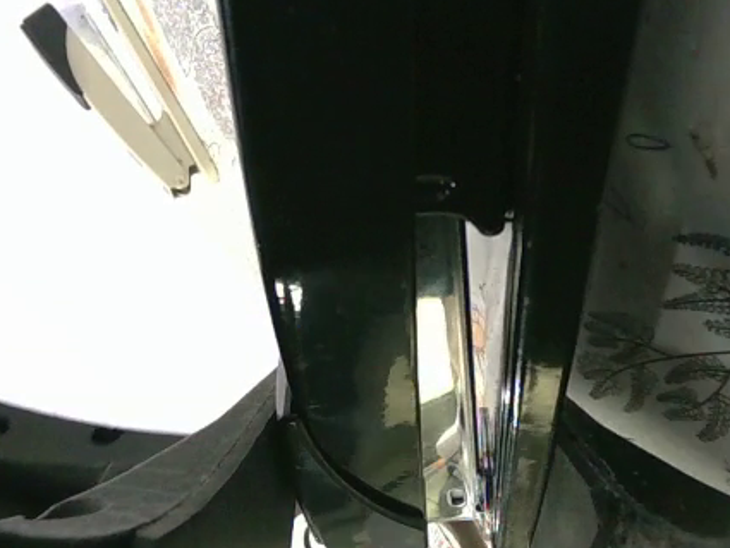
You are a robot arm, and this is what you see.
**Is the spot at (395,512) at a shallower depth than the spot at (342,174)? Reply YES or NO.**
NO.

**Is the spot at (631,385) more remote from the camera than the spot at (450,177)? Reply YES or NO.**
YES.

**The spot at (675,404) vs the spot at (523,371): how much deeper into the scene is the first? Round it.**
~2 centimeters.

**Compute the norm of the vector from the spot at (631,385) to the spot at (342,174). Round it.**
~7 centimeters.

